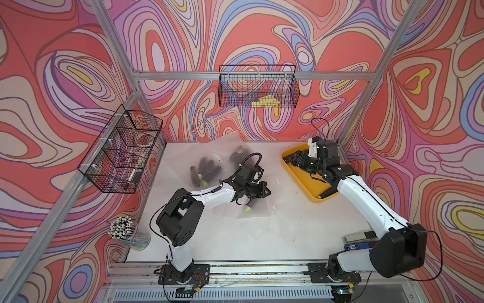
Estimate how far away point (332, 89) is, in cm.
99.2
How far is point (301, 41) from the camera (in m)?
0.826
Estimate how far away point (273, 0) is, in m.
0.727
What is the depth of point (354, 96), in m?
1.018
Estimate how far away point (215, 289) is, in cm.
72.0
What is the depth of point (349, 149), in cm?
117.3
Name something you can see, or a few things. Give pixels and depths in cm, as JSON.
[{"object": "dark purple eggplant", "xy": [194, 177], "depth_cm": 101.9}, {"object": "yellow item in basket", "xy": [267, 101], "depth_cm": 92.7}, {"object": "clear cup of sticks", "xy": [124, 229], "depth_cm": 69.3}]
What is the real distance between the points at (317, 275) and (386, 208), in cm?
44.0
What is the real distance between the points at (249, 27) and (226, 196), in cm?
70.8
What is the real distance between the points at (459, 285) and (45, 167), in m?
1.288
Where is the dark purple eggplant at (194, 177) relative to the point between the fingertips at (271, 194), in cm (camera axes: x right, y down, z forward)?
-40.4, -6.3, 14.7
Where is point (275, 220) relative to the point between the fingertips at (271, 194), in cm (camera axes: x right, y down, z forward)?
2.4, 13.1, 2.2
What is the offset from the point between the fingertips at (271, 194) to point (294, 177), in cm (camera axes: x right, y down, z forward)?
13.5, -6.9, 9.6
